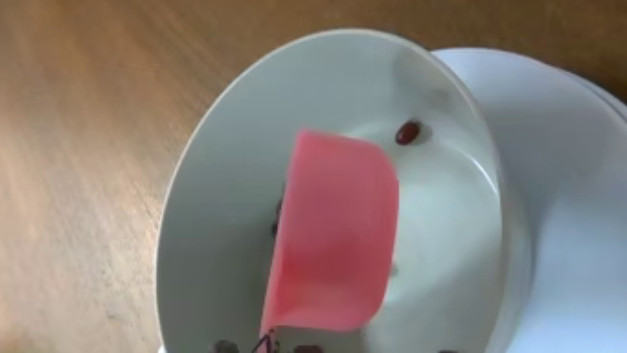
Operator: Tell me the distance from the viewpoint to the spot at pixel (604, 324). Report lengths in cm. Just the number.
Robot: 15.5
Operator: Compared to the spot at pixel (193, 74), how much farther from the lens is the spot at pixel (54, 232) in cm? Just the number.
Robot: 6.2
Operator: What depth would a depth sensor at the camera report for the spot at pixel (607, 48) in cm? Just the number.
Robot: 20.9
